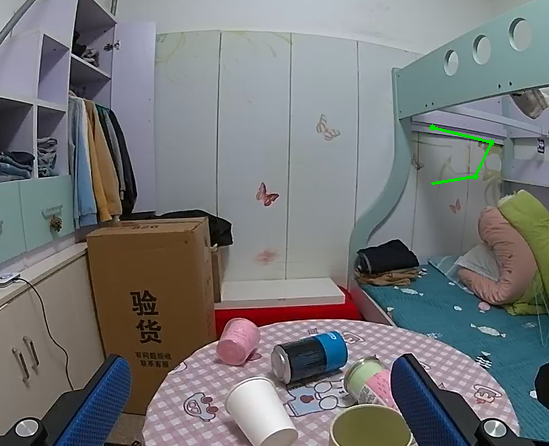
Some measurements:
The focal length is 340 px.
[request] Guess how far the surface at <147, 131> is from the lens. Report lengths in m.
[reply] 1.71 m or so.
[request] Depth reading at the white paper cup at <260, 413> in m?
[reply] It's 0.35 m away.
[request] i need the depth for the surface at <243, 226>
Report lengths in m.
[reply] Close to 1.91 m.
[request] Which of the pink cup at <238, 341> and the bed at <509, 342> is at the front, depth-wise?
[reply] The pink cup, I think.
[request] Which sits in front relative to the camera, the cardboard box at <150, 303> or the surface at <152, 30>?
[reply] It looks like the cardboard box at <150, 303> is nearer.
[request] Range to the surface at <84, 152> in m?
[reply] The camera is 1.23 m from the surface at <84, 152>.
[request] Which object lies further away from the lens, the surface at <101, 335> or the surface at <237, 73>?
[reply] The farther one is the surface at <237, 73>.
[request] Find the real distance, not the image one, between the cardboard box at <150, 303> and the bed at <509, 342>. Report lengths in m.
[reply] The distance is about 1.42 m.
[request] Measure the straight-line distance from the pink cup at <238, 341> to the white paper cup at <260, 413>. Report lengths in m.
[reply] Around 0.20 m, point to point.
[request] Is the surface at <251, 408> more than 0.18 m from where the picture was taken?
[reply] Yes.
